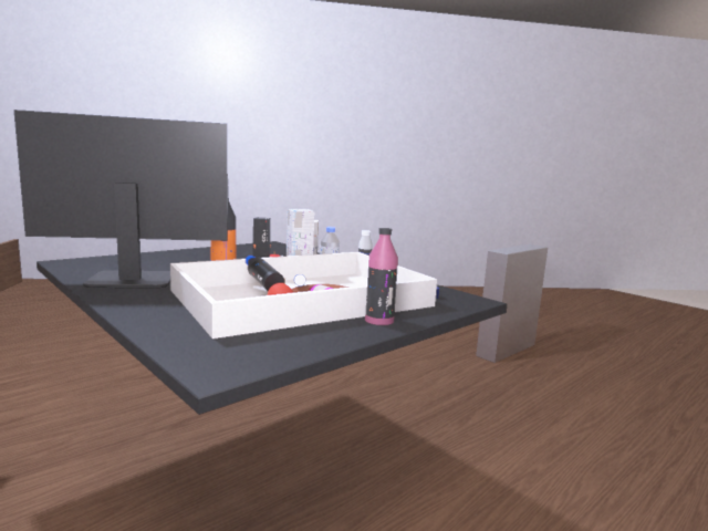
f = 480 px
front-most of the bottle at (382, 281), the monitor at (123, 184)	the bottle
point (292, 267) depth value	149 centimetres
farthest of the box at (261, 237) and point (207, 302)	the box at (261, 237)
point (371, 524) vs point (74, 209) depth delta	27 centimetres
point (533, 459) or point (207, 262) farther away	point (533, 459)
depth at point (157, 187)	136 centimetres
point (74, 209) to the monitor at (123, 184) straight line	16 centimetres
